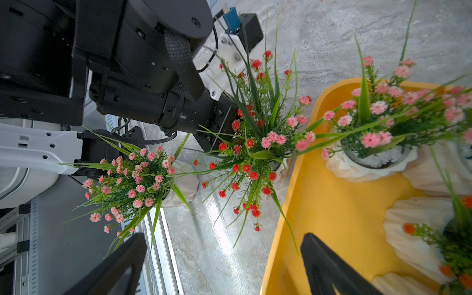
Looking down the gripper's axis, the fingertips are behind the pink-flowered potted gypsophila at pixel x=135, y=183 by 120 mm.
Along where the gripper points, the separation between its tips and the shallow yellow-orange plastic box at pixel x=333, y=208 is 132 mm.
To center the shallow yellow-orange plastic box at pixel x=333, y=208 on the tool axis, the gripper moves 168 mm right and 108 mm down.
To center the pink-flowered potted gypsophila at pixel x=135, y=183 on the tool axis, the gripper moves 127 mm left and 56 mm down.
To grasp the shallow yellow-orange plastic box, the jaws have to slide right.
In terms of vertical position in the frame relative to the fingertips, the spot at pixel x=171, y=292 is further down.
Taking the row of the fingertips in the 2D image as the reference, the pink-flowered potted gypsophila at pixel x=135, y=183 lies above it.
